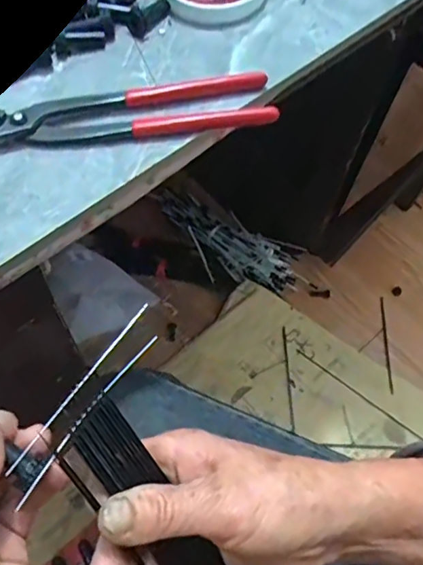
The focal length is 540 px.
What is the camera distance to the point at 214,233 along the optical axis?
124.3 cm

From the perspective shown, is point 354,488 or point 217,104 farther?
point 217,104

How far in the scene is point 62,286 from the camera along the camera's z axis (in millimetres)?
1018

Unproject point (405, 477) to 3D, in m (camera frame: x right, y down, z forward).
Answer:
(0.094, 0.095, 0.265)

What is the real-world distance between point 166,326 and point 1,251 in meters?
0.841

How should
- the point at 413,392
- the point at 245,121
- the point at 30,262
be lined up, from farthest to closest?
the point at 413,392
the point at 245,121
the point at 30,262

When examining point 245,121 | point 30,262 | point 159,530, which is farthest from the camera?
point 245,121

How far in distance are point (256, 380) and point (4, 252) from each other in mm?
846

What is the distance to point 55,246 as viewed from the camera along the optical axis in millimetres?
355

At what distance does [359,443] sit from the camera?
107.2 cm

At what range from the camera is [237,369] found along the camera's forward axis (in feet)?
3.678

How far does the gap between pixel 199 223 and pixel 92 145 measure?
882mm

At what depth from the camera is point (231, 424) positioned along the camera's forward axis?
1.620 feet

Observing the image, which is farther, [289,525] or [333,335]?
[333,335]

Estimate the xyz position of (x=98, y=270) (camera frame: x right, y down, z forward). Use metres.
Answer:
(-0.226, -0.024, 1.072)

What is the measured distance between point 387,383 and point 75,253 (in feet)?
2.246

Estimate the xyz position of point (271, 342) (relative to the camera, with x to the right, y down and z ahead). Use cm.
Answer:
(12.4, 12.7, 113.8)

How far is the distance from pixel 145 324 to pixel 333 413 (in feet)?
1.401

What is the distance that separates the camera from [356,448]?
3.487ft

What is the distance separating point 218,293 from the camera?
3.914 ft

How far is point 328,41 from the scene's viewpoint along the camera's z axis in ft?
1.441

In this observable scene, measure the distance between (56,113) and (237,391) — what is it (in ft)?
2.682

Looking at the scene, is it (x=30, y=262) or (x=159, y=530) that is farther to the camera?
(x=30, y=262)
